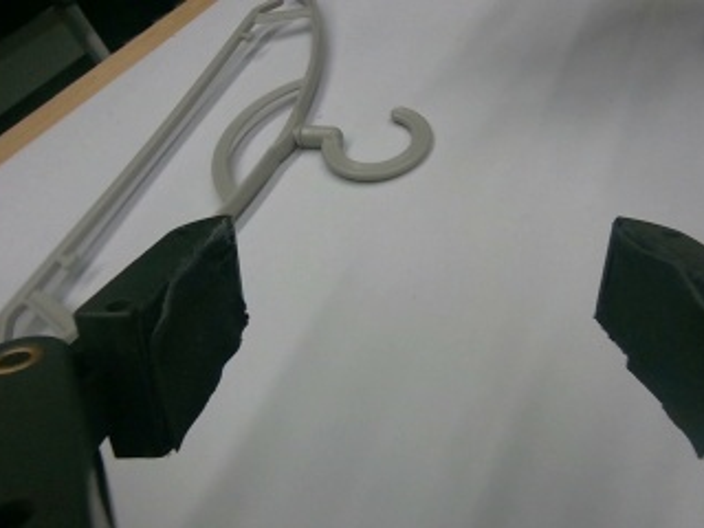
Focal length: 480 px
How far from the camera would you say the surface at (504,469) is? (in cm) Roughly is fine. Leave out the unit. 16
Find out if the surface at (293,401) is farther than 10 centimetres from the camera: Yes.
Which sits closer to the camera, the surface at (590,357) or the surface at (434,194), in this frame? surface at (590,357)
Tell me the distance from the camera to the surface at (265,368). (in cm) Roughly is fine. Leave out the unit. 21
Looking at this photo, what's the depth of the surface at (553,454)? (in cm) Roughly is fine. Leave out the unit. 16
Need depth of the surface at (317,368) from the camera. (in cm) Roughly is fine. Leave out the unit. 20
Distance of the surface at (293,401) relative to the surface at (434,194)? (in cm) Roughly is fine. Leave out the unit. 13
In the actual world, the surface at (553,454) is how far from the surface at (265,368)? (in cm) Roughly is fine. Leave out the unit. 12
